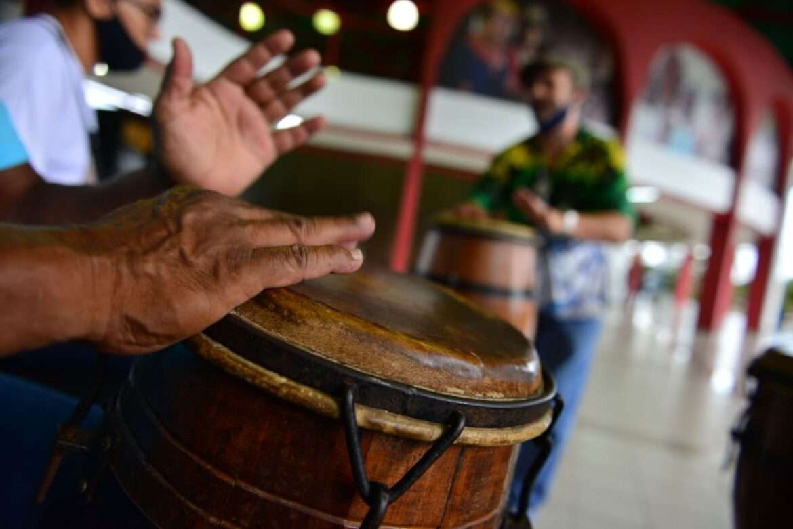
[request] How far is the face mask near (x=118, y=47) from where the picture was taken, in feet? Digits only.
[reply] 5.1
